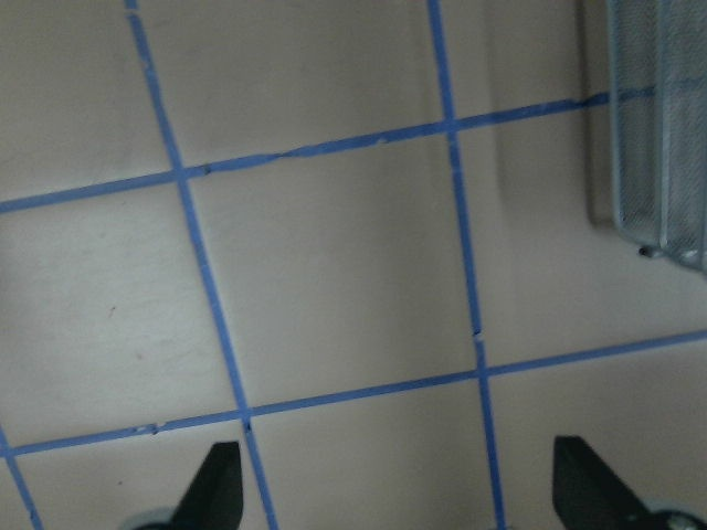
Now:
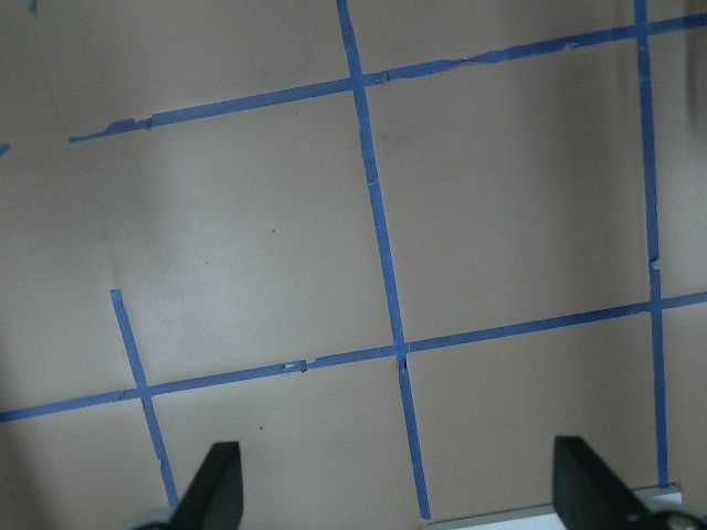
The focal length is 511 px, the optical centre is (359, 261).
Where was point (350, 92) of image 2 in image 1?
[174, 183]
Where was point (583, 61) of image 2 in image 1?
[397, 153]
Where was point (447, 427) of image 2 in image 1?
[294, 481]
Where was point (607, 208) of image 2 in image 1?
[429, 287]
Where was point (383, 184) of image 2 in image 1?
[214, 268]
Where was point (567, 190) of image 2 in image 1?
[390, 271]
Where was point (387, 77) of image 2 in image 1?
[208, 170]
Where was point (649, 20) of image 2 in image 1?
[456, 116]
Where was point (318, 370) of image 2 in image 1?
[168, 432]
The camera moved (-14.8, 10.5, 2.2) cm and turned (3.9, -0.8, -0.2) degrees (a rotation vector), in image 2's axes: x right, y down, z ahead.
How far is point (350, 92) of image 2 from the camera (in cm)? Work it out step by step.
Match in image 1: (174, 183)
Lens distortion: small
With the camera's turn undone = (174, 183) rotated by (-3.9, 0.8, 0.2) degrees = (184, 218)
Parallax in x = 184 - 350 = -166 px
Pixels from centre = 184 - 359 = -175 px
Depth = (focal length × move right - pixels from centre × move ahead) / parallax = (511 × (-14.8) - (-175) × 2.2) / (-166) = (-7562.8 - (-385)) / (-166) = -7177.8 / (-166) = 43.2 cm
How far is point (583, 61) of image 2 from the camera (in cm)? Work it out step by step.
Match in image 1: (397, 153)
Lens distortion: small
With the camera's turn undone = (397, 153) rotated by (-3.9, 0.8, 0.2) degrees = (404, 189)
Parallax in x = 404 - 583 = -179 px
Pixels from centre = 404 - 359 = 45 px
Depth = (focal length × move right - pixels from centre × move ahead) / parallax = (511 × (-14.8) - 45 × 2.2) / (-179) = (-7562.8 - 99) / (-179) = -7661.8 / (-179) = 42.8 cm
